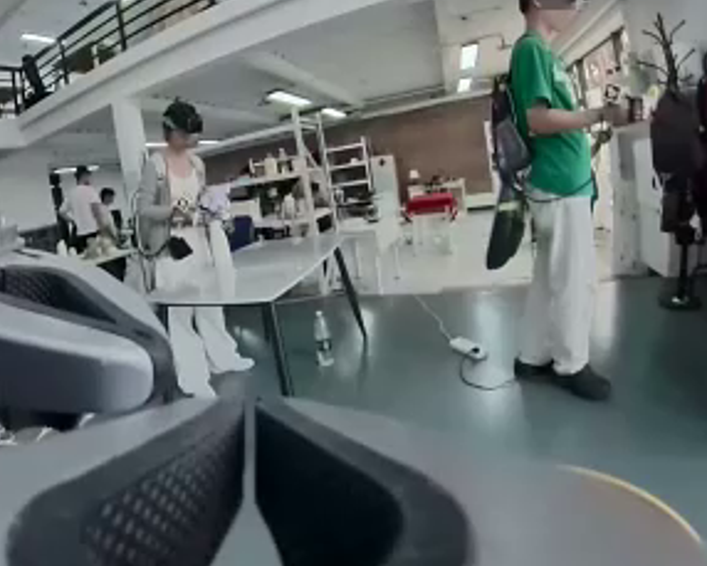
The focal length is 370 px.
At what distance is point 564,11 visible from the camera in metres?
1.355

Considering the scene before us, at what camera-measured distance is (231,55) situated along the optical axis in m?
3.071

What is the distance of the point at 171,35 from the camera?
300.0 cm

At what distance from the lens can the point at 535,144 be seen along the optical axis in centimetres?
150.7

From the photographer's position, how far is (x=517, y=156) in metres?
1.553

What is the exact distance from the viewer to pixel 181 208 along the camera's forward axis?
174.6cm

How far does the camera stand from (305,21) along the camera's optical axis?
2.761 meters

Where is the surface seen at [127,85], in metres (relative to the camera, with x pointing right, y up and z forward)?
(-2.582, 2.314, 3.418)

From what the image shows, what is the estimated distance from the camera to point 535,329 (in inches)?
76.33

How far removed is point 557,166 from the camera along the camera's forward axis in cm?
149.0

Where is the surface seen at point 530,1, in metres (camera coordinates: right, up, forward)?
(0.850, 1.156, 1.356)

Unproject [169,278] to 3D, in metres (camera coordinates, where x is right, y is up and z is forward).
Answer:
(-0.941, 0.003, 1.779)
